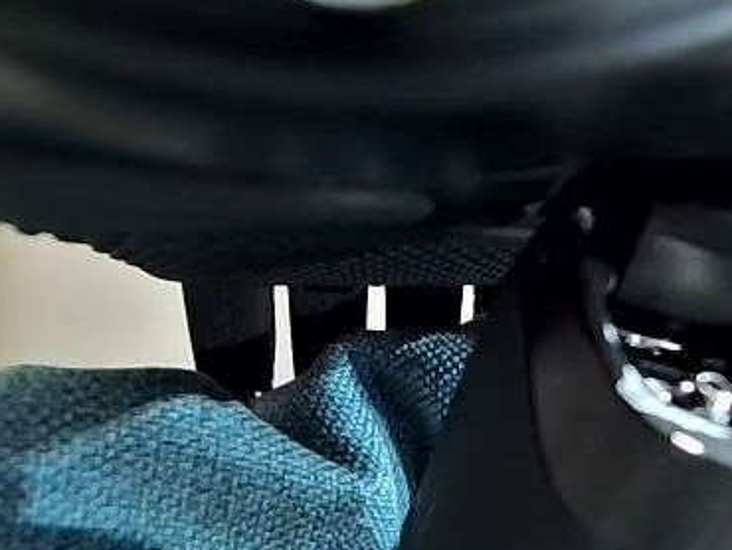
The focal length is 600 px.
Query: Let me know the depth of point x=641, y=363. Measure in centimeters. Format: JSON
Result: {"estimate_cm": 7.3}
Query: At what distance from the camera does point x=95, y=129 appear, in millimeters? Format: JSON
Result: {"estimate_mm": 66}
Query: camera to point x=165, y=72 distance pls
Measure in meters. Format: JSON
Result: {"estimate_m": 0.062}
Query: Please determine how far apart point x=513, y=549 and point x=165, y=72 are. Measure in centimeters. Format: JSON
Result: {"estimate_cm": 7.2}
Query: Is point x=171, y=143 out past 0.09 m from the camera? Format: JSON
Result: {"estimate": false}
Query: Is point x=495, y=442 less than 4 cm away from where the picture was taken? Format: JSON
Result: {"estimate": false}
